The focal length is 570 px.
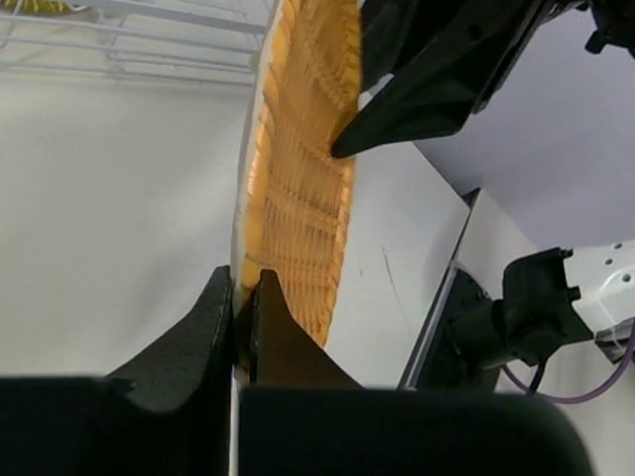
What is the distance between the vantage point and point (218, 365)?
0.085 m

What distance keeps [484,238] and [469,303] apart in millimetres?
134

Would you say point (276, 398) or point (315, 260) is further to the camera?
point (315, 260)

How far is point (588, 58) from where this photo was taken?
0.689m

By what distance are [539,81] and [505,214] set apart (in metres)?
0.201

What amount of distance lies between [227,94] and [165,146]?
0.386ft

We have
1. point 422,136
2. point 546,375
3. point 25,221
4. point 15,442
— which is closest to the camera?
point 15,442

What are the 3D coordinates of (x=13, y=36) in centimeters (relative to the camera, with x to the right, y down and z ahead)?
(-24.9, -16.5, 43.4)

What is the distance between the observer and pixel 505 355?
0.580m

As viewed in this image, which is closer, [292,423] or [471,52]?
[292,423]

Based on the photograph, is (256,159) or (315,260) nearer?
(256,159)

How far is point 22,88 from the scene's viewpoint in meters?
0.419

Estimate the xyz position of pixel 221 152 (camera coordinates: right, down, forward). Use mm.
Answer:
(-92, -83, 534)

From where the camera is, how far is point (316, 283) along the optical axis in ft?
0.822

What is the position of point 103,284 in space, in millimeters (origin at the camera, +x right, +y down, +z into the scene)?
(-154, 34, 395)

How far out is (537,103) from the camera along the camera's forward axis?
2.424 feet

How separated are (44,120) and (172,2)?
23.9cm

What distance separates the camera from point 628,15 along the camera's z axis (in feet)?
0.988

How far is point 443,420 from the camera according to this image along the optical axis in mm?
33

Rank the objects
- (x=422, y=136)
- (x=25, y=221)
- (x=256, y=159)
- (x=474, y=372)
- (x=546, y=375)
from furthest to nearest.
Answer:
(x=546, y=375) > (x=474, y=372) > (x=25, y=221) > (x=422, y=136) > (x=256, y=159)

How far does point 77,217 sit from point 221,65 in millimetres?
263

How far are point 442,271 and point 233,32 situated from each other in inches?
14.61

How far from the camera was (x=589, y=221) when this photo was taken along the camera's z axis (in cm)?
80.5
